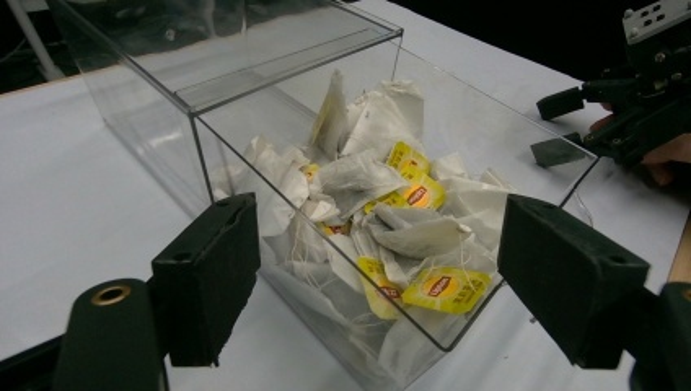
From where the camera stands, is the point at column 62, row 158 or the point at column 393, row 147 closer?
The point at column 393, row 147
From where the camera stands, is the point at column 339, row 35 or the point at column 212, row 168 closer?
The point at column 212, row 168
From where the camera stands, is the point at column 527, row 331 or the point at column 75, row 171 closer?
The point at column 527, row 331
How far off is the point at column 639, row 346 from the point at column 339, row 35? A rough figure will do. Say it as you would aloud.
Twenty-six centimetres
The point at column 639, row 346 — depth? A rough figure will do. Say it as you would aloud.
Six centimetres
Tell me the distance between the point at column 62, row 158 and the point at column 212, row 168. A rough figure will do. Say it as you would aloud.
Eighteen centimetres
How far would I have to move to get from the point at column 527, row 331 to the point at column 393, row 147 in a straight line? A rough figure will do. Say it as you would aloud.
Fourteen centimetres
